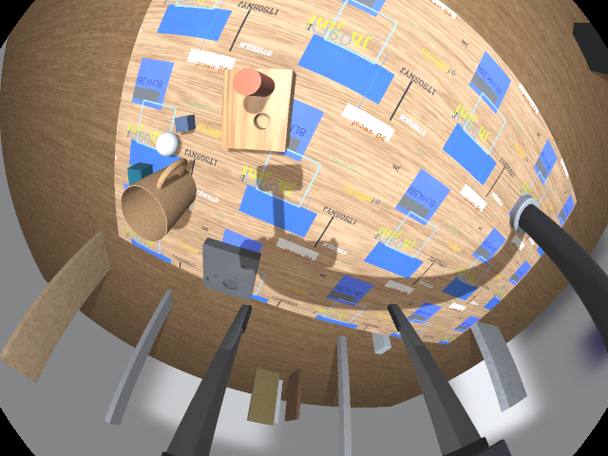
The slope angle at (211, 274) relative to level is 2°.
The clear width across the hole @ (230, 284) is 33 millimetres.
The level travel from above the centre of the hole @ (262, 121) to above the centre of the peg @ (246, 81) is 44 millimetres.
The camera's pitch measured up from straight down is 33°.
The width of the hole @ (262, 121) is 21 millimetres.
